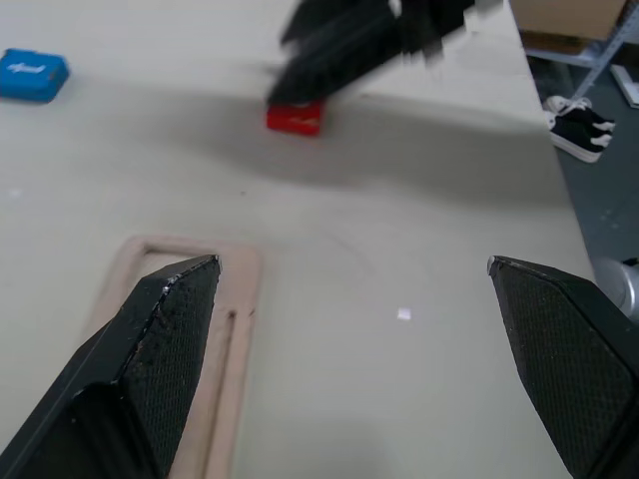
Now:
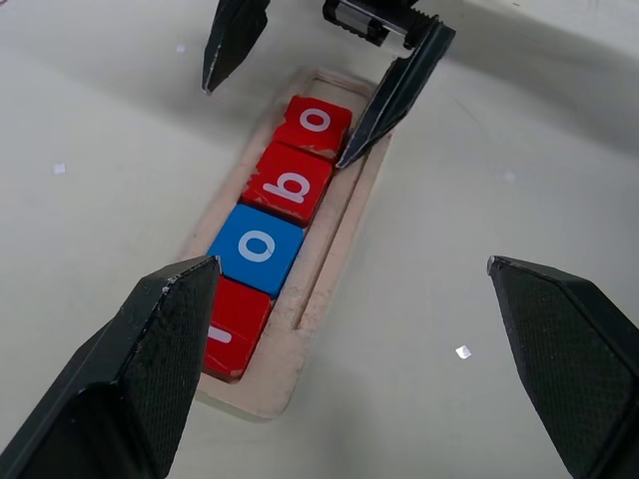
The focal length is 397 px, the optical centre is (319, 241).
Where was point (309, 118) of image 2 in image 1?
hidden
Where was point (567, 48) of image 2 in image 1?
[427, 143]
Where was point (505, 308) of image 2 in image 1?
on the gripper
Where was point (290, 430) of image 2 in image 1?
out of view
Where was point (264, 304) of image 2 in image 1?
out of view
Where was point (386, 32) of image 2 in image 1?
moved
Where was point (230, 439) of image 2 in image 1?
out of view
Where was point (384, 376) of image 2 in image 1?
out of view
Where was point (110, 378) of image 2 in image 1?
on the gripper
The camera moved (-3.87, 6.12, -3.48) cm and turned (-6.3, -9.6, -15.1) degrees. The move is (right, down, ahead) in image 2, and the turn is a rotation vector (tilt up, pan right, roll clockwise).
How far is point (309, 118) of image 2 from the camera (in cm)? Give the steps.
Same point in image 1: hidden, so can't triangulate
Depth ≈ 18.3 cm
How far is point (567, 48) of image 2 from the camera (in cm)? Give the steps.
Same point in image 1: (427, 143)
Lens distortion: small
Without the rotation = (427, 143) rotated by (6.3, 9.6, 15.1) degrees = (538, 132)
Disparity in y = 132 − 48 = 84 px
Pixels from centre = 132 − 241 = -109 px
Depth = (focal length × move down − pixels from centre × move ahead) / disparity = (397 × 6.12 − (-109) × (-3.48)) / 84 = (2429.64 − 379.32) / 84 = 2050.32 / 84 = 24.4 cm
